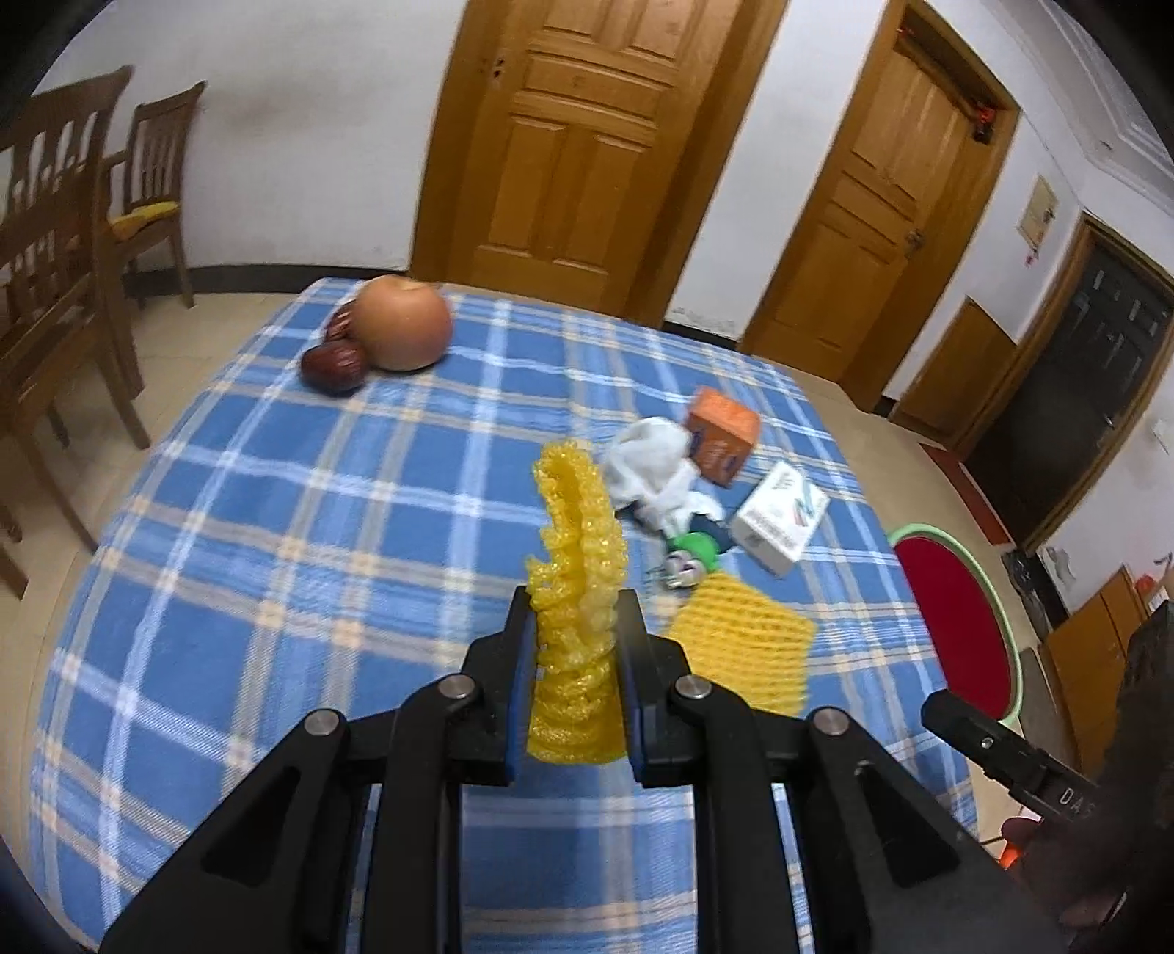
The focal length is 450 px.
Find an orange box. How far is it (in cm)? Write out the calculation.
Location: (723, 428)
Endpoints: (685, 420), (749, 455)
Apparent size = √((749 − 685)² + (455 − 420)²) = 73 px
Physical size ≈ 4.8 cm
Distance from the camera = focal length × physical size / apparent size = 450 × 4.8 / 73 = 29.6 cm
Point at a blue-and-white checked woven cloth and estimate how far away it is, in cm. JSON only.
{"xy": [299, 551], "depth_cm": 18.5}
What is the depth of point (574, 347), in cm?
38.5
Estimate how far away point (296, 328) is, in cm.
30.9
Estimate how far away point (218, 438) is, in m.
0.211
